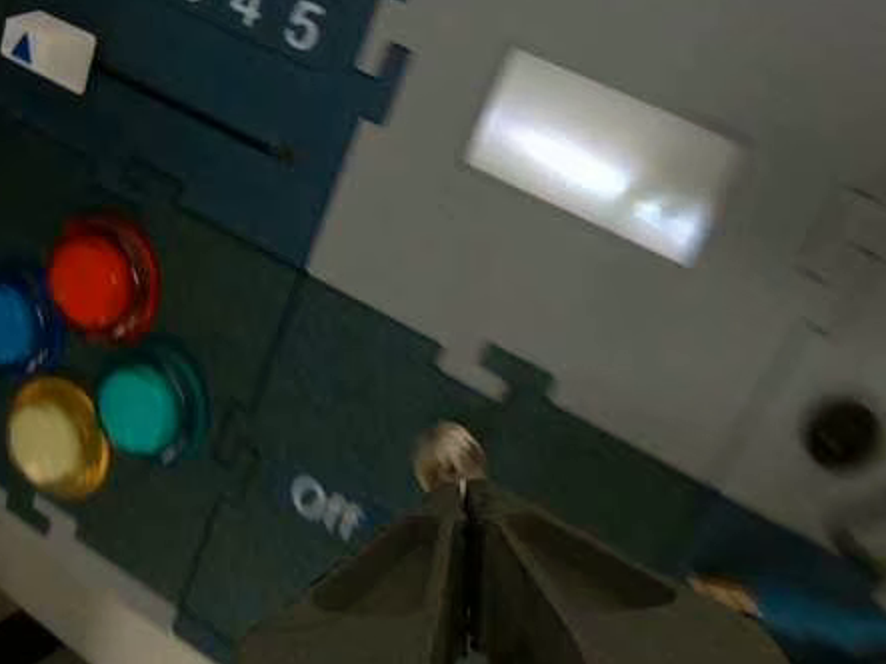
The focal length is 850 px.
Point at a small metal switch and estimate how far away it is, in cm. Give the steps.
Position in the image: (449, 457)
Endpoints: (413, 461), (481, 446)
Span in pixels = √((481 - 413)² + (461 - 446)²) = 70 px
Real span ≈ 1.6 cm
Distance = focal length × real span / span in pixels = 850 × 1.6 / 70 = 19.4 cm
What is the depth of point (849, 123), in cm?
15.0
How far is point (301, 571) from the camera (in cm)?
20.9
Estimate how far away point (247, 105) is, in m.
0.191
